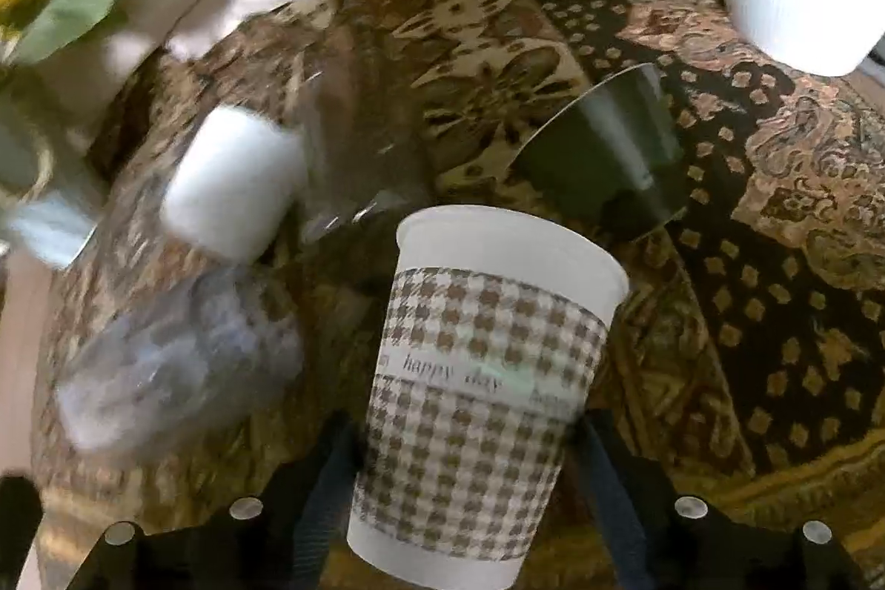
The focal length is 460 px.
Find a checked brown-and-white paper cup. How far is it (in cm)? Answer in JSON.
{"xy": [502, 302], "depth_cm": 10.2}
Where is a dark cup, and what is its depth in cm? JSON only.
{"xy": [605, 161], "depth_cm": 15.0}
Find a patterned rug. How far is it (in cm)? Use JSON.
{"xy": [807, 355], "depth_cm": 14.8}
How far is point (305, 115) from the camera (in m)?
0.18
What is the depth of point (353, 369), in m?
0.20
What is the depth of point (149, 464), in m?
0.20
